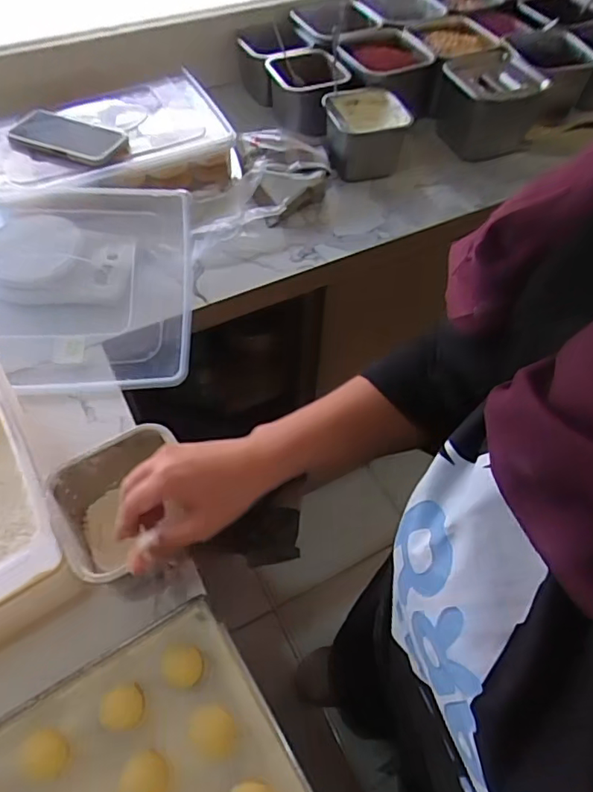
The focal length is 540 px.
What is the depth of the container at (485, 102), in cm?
86.4
